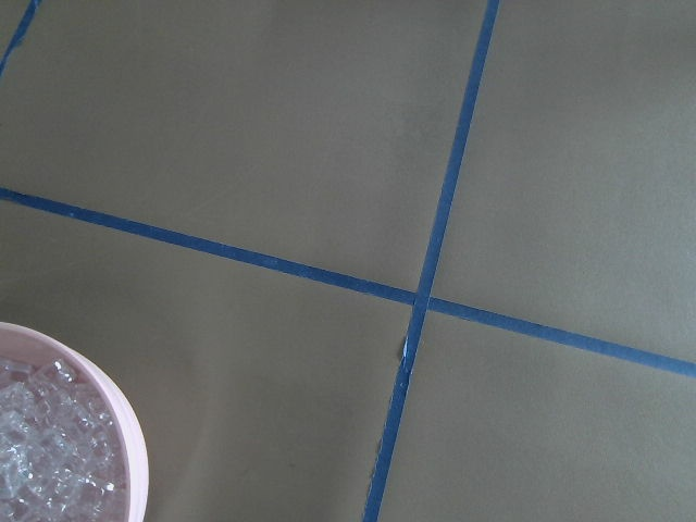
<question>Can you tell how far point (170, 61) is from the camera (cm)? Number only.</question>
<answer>44</answer>
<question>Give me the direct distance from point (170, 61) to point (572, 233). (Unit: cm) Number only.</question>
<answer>37</answer>
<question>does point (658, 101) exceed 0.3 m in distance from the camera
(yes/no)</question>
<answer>yes</answer>
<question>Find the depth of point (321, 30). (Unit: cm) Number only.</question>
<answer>44</answer>
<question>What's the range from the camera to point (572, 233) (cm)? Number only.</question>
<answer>40</answer>
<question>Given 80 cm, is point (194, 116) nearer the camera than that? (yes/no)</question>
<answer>yes</answer>
